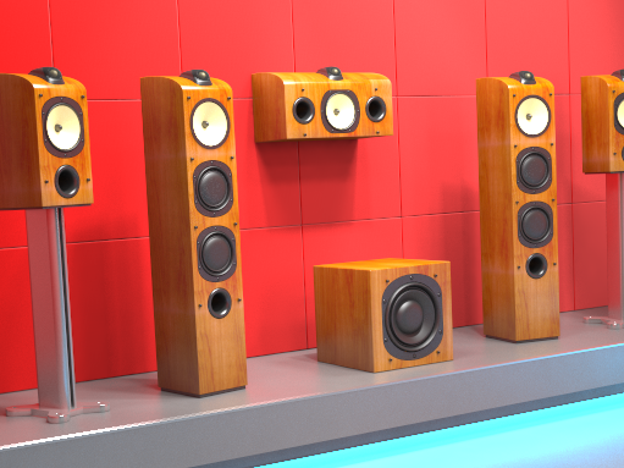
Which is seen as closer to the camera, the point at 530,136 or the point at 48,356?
the point at 48,356

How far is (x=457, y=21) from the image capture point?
475cm

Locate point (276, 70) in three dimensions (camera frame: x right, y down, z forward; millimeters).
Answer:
(-140, -634, 4244)

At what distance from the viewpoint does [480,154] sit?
4435 millimetres

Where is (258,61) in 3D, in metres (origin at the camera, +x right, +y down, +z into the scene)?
(-0.21, -0.66, 4.20)

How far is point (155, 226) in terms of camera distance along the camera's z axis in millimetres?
3543

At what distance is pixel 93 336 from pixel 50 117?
0.98m

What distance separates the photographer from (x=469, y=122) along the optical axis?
4.80 meters

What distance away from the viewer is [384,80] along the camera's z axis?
426 centimetres

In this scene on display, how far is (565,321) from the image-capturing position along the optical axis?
4830mm

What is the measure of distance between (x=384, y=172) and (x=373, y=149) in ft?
0.36

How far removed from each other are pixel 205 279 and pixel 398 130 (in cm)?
145

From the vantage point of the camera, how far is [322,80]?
162 inches

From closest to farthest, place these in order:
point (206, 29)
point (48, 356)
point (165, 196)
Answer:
point (48, 356) → point (165, 196) → point (206, 29)

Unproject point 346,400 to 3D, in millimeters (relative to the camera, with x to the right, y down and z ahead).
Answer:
(109, 534, 3483)

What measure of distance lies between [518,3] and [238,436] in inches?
102

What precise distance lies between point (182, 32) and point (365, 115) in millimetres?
765

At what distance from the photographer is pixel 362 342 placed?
12.5ft

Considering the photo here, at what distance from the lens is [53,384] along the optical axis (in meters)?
3.25

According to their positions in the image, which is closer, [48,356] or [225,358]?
[48,356]

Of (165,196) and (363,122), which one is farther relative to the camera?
(363,122)

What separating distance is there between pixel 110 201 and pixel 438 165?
1531 millimetres

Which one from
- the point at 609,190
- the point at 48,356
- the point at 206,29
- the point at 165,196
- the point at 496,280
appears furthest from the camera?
the point at 609,190
